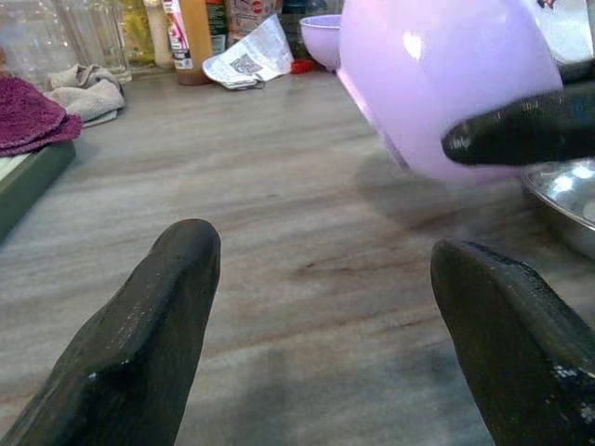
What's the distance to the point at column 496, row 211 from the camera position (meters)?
The camera is 0.229 m from the point at column 496, row 211.
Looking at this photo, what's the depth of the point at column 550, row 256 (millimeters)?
Its depth is about 193 mm.
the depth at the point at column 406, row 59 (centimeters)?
14.8 cm or so.
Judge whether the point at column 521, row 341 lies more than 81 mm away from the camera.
Nope
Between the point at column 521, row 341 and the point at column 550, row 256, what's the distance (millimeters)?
That's roughly 158 mm.
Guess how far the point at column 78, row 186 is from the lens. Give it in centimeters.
About 27.4 cm from the camera.
